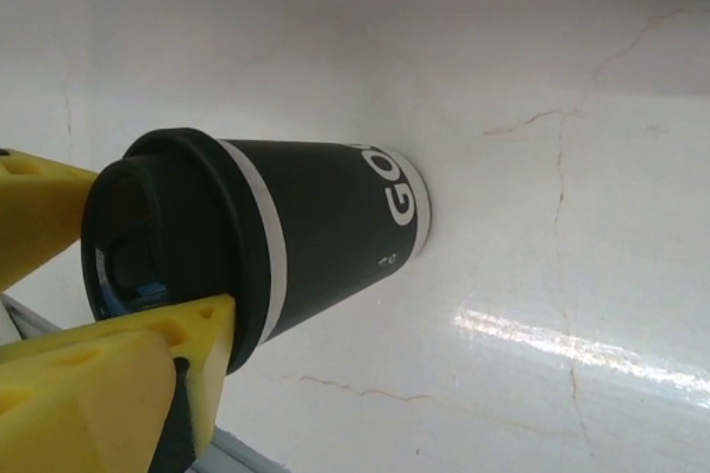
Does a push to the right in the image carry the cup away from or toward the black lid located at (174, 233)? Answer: Away from
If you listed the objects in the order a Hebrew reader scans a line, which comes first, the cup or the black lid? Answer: The cup
